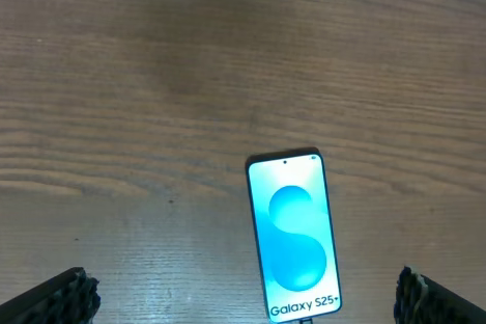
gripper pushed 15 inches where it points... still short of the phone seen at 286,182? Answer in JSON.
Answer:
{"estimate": false}
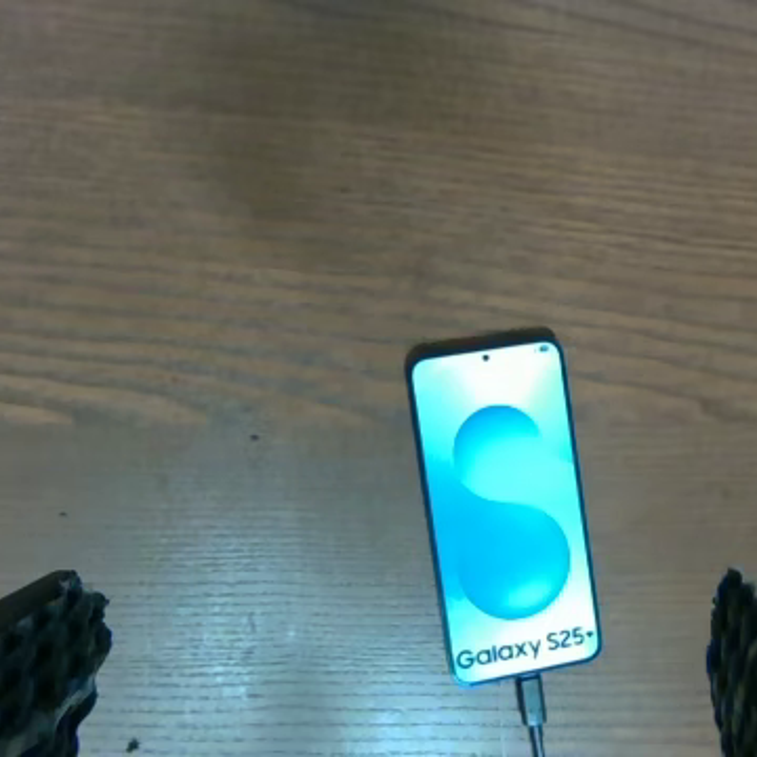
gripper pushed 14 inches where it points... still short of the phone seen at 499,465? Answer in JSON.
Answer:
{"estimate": false}
